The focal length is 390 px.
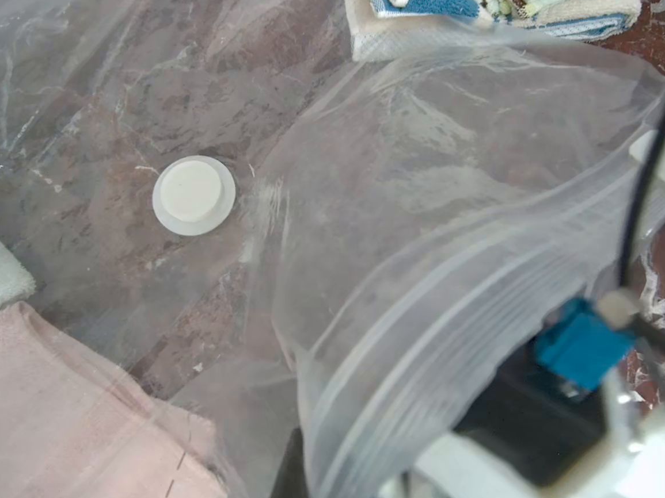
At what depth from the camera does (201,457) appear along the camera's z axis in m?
0.239

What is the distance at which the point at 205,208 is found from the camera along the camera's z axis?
0.870 feet

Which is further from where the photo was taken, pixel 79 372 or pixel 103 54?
pixel 103 54

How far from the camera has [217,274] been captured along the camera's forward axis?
26.0 centimetres

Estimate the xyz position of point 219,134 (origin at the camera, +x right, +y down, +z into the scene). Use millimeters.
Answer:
(-82, -77, 272)

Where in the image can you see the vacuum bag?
(426, 171)

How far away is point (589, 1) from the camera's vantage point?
0.241m

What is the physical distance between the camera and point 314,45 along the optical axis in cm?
27.9

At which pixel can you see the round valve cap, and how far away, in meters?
(193,195), 0.266 meters

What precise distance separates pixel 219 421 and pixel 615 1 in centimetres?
35.2

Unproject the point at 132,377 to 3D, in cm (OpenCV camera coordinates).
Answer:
(-13.0, 7.7, 24.9)

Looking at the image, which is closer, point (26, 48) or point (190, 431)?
point (190, 431)

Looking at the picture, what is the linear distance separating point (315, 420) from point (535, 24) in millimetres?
270

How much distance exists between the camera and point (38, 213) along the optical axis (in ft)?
0.878

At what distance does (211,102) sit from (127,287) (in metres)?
0.136

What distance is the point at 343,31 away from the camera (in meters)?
0.279

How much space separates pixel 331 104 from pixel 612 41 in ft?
0.670

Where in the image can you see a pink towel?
(8,452)

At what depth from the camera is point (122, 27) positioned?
0.284 m
